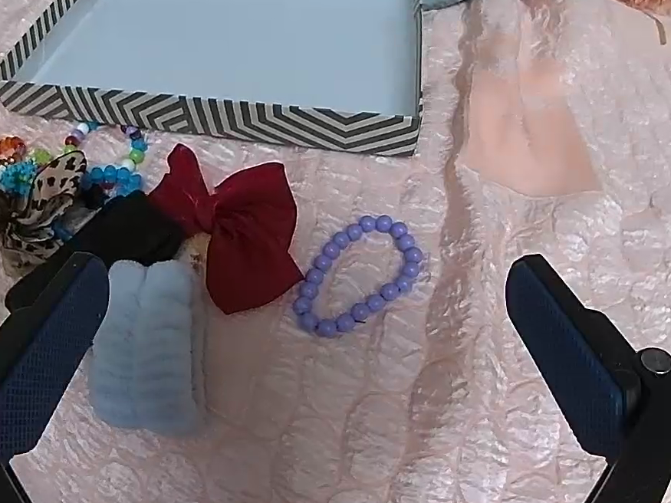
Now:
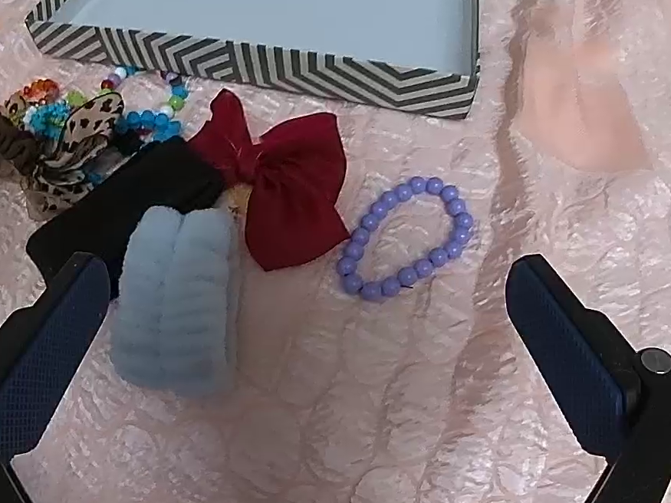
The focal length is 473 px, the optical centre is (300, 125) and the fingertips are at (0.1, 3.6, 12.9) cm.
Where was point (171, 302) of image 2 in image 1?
[140, 351]
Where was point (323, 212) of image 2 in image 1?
[278, 257]
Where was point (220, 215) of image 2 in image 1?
[180, 266]
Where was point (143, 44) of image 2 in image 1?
[102, 101]
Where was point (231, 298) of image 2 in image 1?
[196, 342]
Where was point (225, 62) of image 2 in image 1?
[180, 115]
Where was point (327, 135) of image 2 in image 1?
[276, 184]
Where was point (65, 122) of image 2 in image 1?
[33, 180]
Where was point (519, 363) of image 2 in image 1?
[471, 387]
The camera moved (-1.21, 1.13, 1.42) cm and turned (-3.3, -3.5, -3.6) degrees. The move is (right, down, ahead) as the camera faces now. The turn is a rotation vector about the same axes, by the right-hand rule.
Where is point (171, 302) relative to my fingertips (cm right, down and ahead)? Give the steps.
In image 1: (140, 351)
Lens distortion: too large to triangulate
Estimated depth ≈ 17.3 cm
Right of the camera ≈ -5.1 cm
Down from the camera ≈ 7.0 cm
From the fingertips = (right, down, depth) − fingertips = (-5.1, 7.0, 17.3) − (0.1, 3.6, 12.9) = (-5.2, 3.4, 4.4) cm
Between the fingers? no
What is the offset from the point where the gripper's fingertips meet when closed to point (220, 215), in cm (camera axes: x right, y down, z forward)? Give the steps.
In image 1: (180, 266)
Lens distortion: too large to triangulate
Estimated depth ≈ 20.3 cm
Right of the camera ≈ -3.5 cm
Down from the camera ≈ 4.0 cm
From the fingertips = (right, down, depth) − fingertips = (-3.5, 4.0, 20.3) − (0.1, 3.6, 12.9) = (-3.6, 0.4, 7.4) cm
Between the fingers? no
